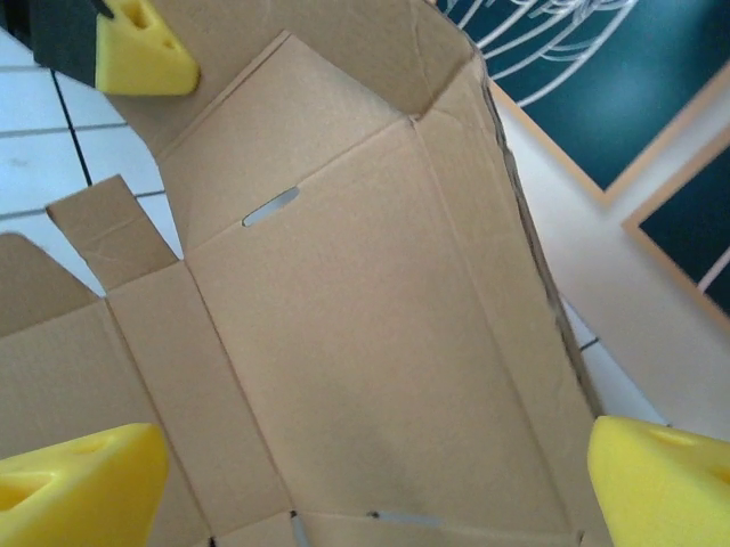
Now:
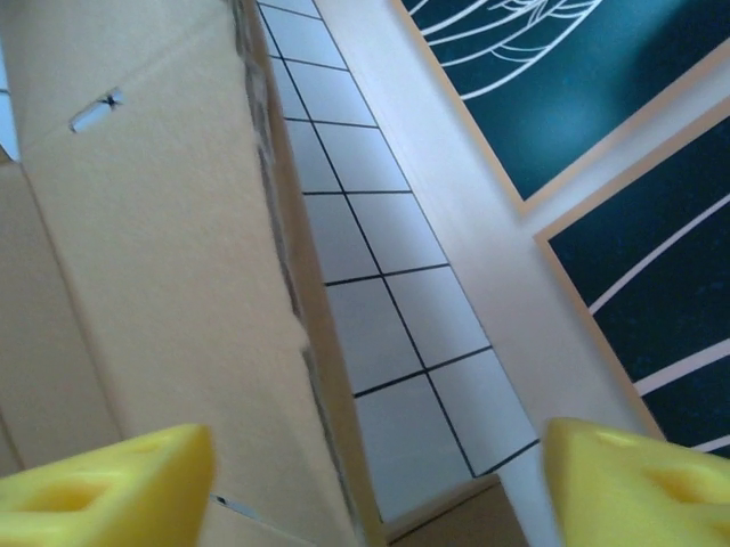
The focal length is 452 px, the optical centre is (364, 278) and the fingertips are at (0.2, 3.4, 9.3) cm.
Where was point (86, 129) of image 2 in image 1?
[258, 222]
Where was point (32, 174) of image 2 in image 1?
[197, 268]
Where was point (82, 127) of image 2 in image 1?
[254, 221]
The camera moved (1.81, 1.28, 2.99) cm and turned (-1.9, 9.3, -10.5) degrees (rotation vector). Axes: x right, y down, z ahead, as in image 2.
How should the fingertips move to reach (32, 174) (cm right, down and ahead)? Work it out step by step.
Match in image 1: (197, 268)
Lens distortion: small
Without the rotation = (197, 268) rotated by (1.9, -9.3, 10.5) degrees = (114, 212)
Disparity in x = 114 − 32 = 82 px
Pixels from centre = 114 − 364 = -250 px
Depth = (focal length × move right − pixels from centre × move ahead) / disparity = (452 × 1.81 − (-250) × 2.99) / 82 = (818.12 − (-747.5)) / 82 = 1565.62 / 82 = 19.1 cm
Right of the camera ≈ -14.2 cm
Down from the camera ≈ -4.4 cm
From the fingertips = (right, down, depth) − fingertips = (-14.2, -4.4, 19.1) − (0.2, 3.4, 9.3) = (-14.4, -7.8, 9.8) cm
Is that point where the fingertips would close? no
